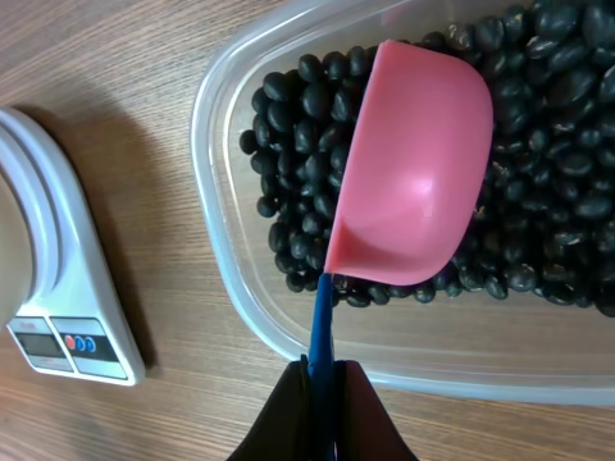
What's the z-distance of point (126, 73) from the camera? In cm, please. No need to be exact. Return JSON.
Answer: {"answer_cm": 25}
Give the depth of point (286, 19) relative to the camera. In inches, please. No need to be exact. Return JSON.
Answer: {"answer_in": 5}
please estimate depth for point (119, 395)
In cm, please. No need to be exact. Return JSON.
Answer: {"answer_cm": 36}
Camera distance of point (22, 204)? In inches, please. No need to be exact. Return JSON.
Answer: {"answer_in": 11}
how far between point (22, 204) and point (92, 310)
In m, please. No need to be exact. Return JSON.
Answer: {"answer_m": 0.08}
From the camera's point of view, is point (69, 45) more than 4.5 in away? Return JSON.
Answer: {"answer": true}
